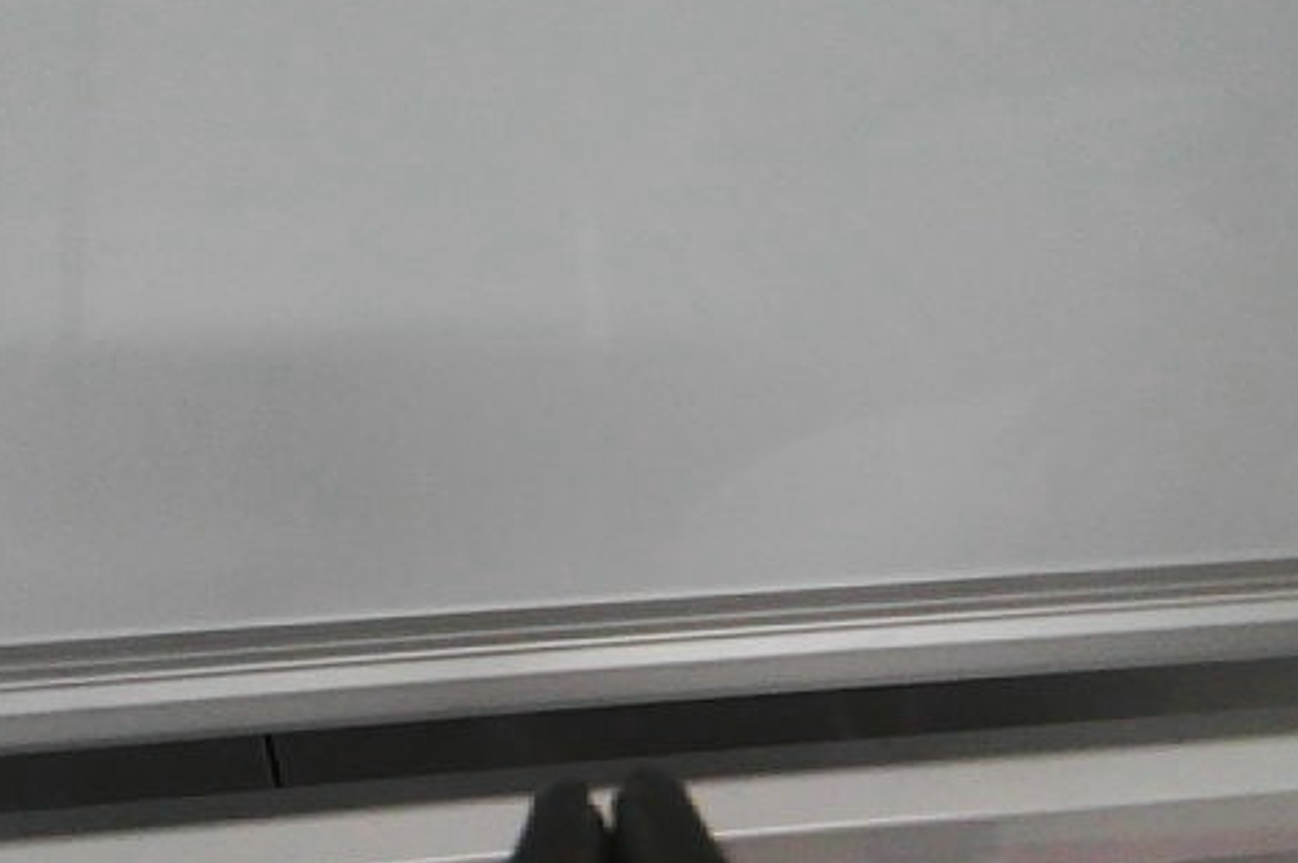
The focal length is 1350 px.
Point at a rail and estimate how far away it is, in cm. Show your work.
Position in the image: (607, 629)
Endpoints: (599, 607), (606, 704)
Apparent span = √((606 − 599)² + (704 − 607)²) = 97 px
Actual span ≈ 1.8 cm
Depth = focal length × actual span / apparent span = 1350 × 1.8 / 97 = 25.1 cm
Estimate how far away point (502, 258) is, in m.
0.228
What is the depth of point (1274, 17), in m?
0.220
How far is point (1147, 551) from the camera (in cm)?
29.0
